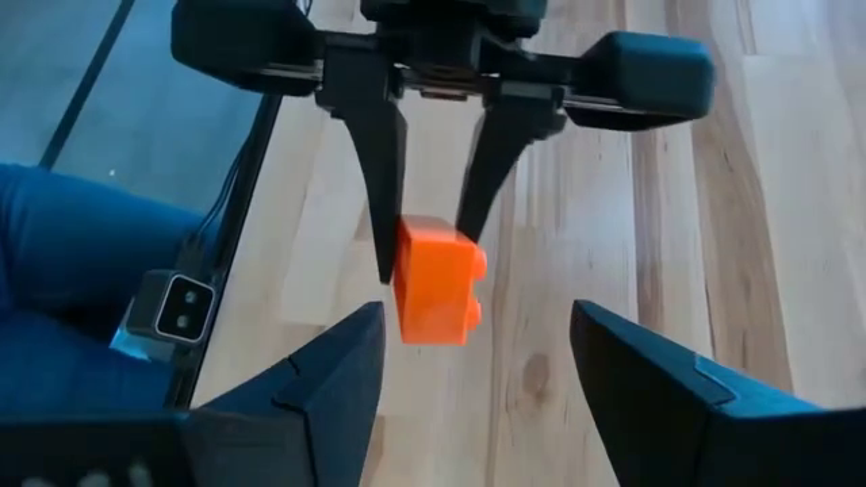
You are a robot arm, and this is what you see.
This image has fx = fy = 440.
Should you shift left or right to be lined up with the orange block? Left.
How far does the hand need to go straight ahead to be even with the orange block? No need to be exact. 3 cm.
